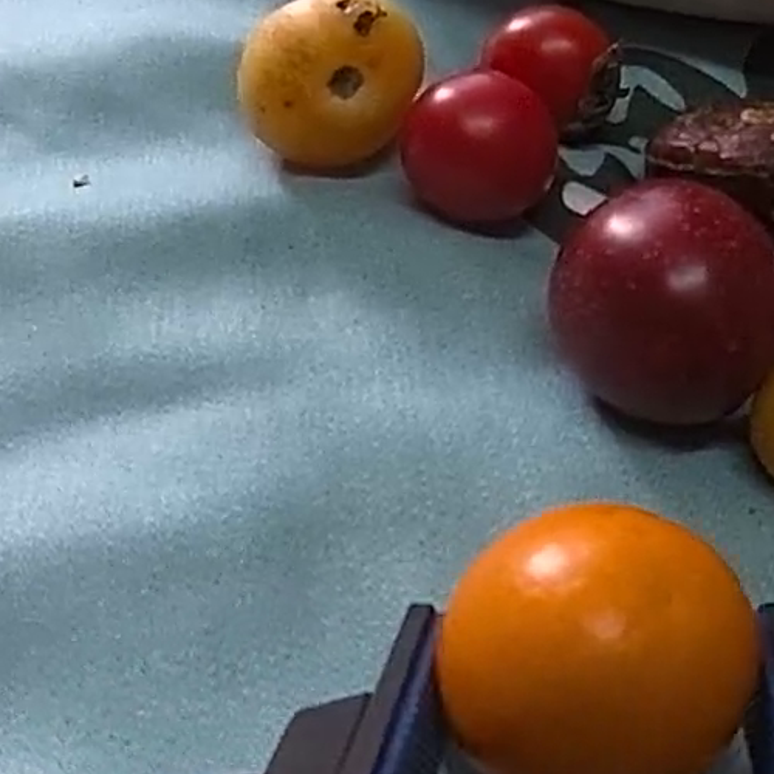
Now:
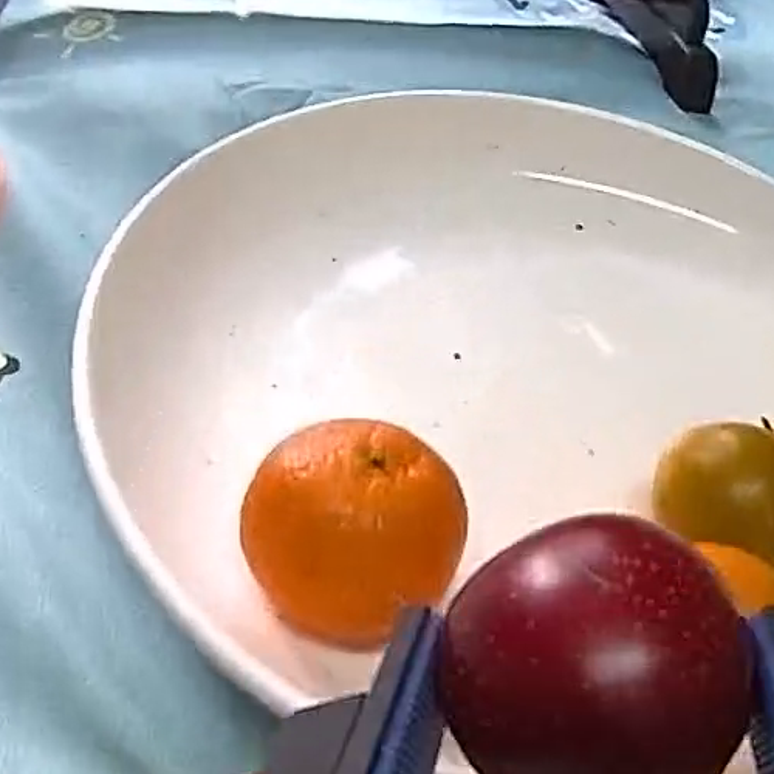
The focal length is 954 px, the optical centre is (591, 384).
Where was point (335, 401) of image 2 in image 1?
out of view
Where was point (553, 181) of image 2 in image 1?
out of view
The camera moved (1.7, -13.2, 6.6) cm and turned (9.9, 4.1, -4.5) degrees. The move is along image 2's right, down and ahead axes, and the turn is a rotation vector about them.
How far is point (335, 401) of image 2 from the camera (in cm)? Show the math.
Same point in image 1: out of view, so can't triangulate
Estimated depth ≈ 24.1 cm
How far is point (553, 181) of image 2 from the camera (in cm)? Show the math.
Same point in image 1: out of view, so can't triangulate
Estimated depth ≈ 33.0 cm
